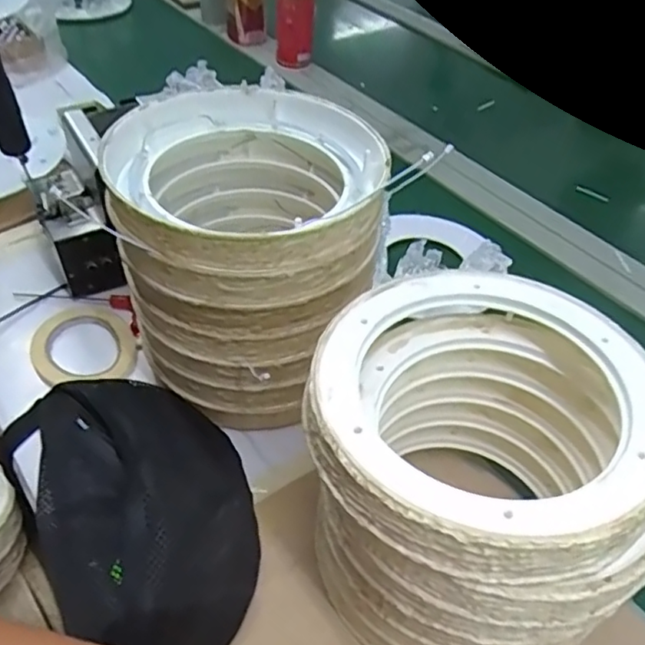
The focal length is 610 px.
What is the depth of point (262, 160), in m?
0.46
